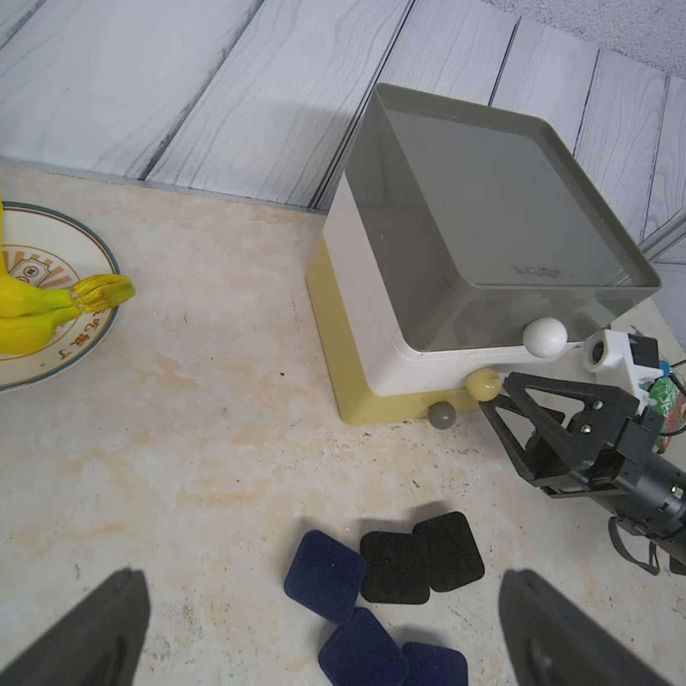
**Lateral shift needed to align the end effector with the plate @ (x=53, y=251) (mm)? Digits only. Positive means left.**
258

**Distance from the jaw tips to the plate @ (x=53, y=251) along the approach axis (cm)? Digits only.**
32.7

